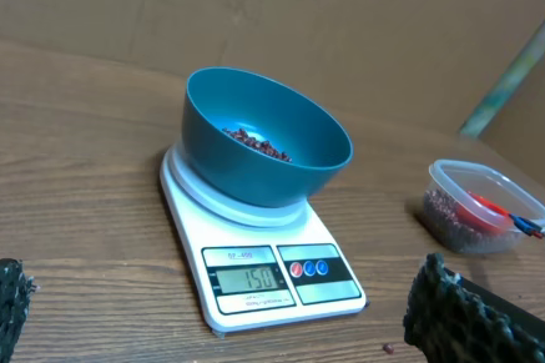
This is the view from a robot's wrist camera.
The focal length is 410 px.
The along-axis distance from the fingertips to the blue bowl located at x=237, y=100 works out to 352 millimeters.
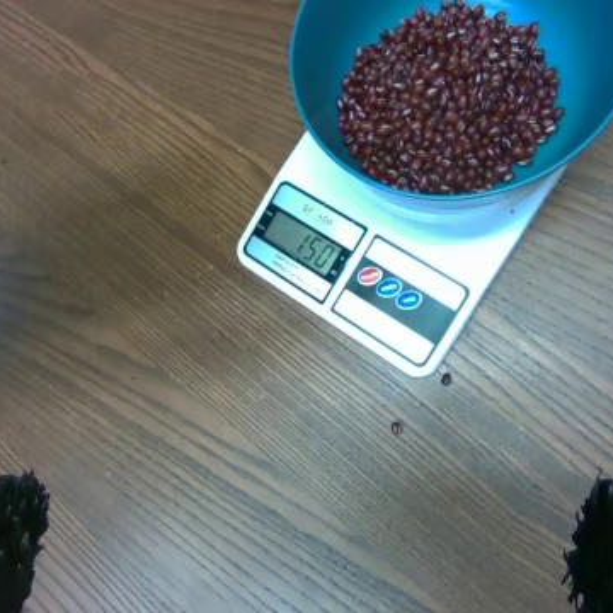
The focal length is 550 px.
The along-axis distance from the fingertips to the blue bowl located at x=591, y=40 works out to 245 millimeters.
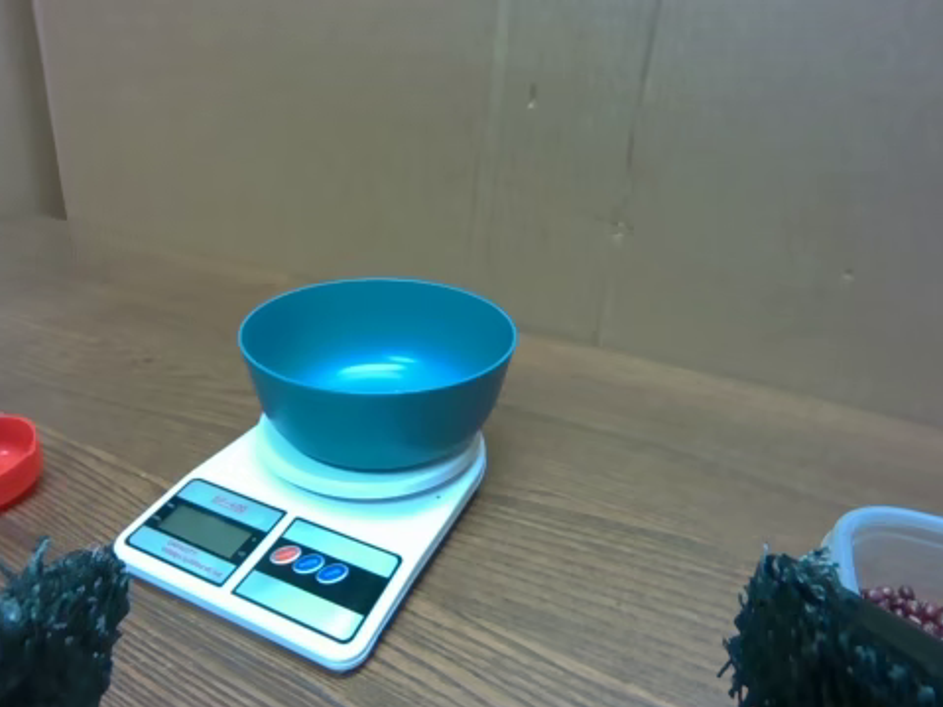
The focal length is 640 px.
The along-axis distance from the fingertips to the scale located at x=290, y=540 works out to 193 millimeters.
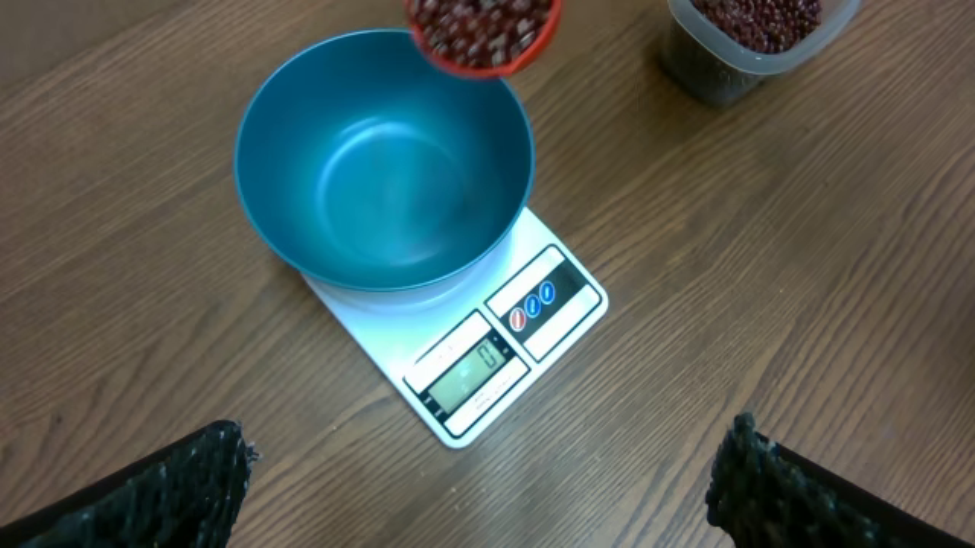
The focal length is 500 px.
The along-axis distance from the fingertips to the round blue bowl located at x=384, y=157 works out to 276 millimeters.
